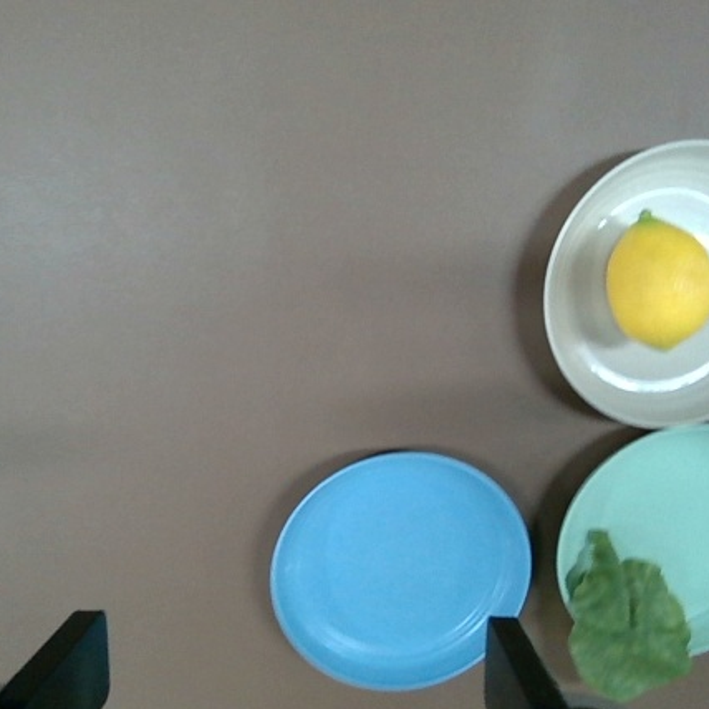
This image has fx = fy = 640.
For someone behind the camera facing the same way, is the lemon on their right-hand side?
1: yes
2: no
1: yes
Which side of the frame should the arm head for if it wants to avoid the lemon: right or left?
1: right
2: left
2: left
